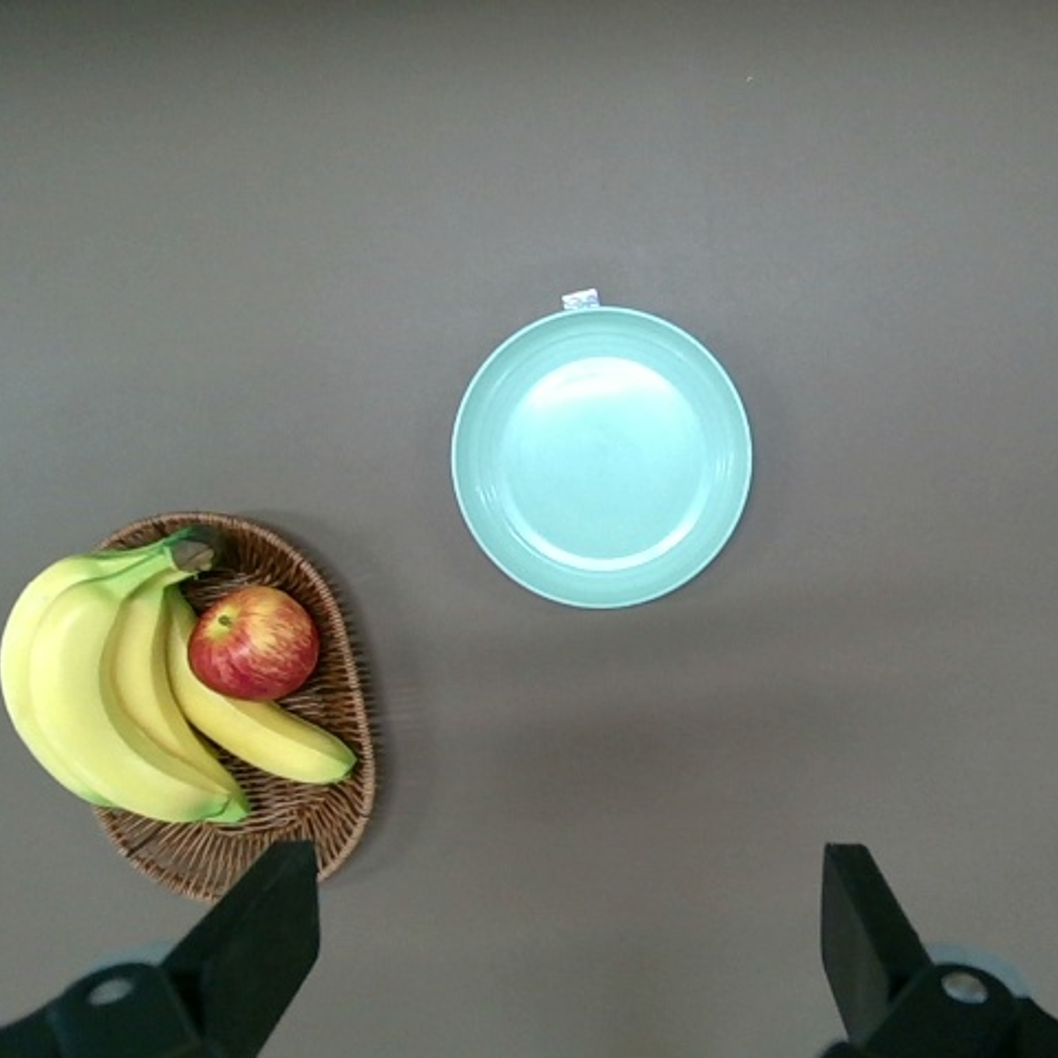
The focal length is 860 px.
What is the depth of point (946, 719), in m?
0.599
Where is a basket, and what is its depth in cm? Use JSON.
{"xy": [190, 858], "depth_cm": 60.4}
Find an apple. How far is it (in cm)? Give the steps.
Location: (254, 644)
Edges: (212, 605), (296, 689)
Apparent size = √((296 − 212)² + (689 − 605)²) = 119 px
Real size ≈ 7.6 cm
Depth = focal length × real size ÷ apparent size = 860 × 7.6 ÷ 119 = 54.9 cm
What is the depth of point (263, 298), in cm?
57.7
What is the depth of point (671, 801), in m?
0.611
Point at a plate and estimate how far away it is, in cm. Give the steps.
Location: (602, 439)
Edges: (601, 307), (601, 607)
Apparent size = 607 − 307 = 300 px
Real size ≈ 19.7 cm
Depth = focal length × real size ÷ apparent size = 860 × 19.7 ÷ 300 = 56.5 cm
